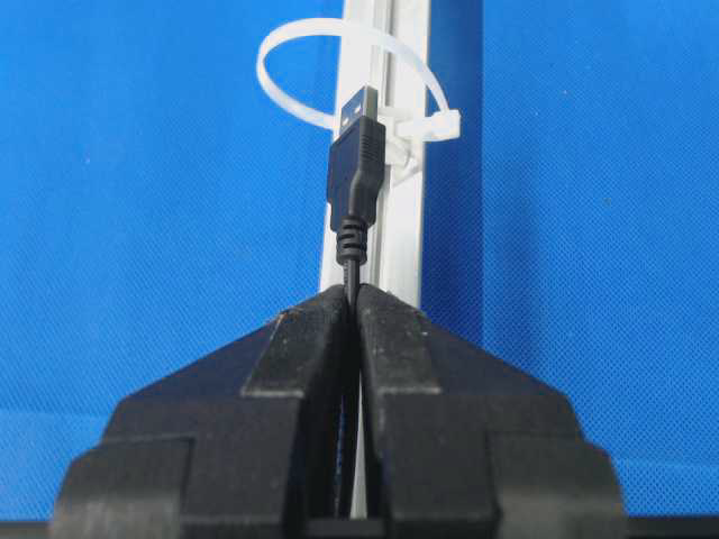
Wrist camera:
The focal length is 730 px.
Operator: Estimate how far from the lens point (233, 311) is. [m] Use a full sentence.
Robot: The distance between the lens and point (233, 311) is 0.233m.
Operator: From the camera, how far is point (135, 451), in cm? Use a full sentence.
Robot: Seen from the camera, point (135, 451) lies at a depth of 8.1cm.
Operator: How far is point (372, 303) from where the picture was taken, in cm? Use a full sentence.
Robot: The estimated depth of point (372, 303) from the camera is 12.8cm.
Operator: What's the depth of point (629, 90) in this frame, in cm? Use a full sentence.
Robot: Point (629, 90) appears at a camera distance of 26.0cm.
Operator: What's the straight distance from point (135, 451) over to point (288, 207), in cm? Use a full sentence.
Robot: The distance from point (135, 451) to point (288, 207) is 17.1cm.
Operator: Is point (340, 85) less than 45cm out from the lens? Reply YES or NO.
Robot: YES
